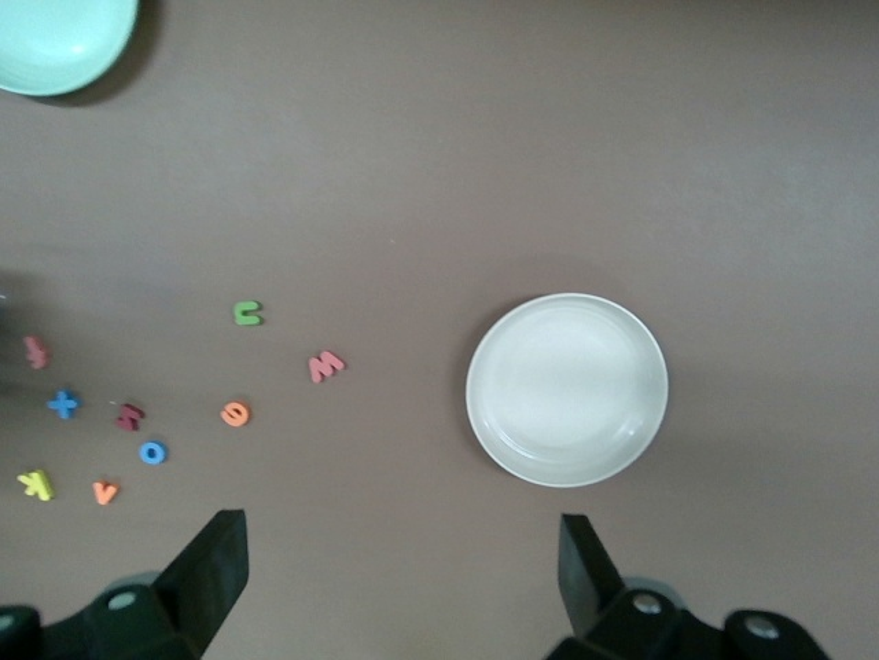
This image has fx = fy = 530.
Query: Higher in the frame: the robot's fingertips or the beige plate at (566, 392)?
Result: the beige plate at (566, 392)
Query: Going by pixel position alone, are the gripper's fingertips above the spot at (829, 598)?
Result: yes
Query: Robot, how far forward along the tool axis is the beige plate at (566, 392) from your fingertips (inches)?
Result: 14.8 inches
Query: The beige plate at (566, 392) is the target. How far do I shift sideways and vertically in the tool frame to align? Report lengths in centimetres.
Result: right 14.0 centimetres / down 4.6 centimetres
